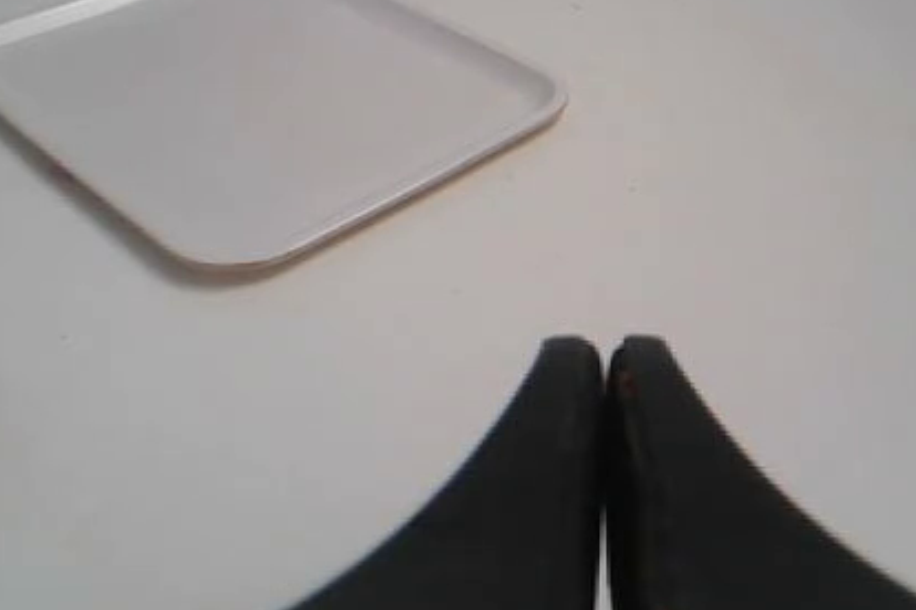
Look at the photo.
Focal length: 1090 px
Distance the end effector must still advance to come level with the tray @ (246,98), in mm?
400 millimetres along the approach axis.
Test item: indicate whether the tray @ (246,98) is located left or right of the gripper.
Left, no doubt.
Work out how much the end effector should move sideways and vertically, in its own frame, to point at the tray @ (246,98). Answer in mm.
Shift 159 millimetres to the left and 77 millimetres down.
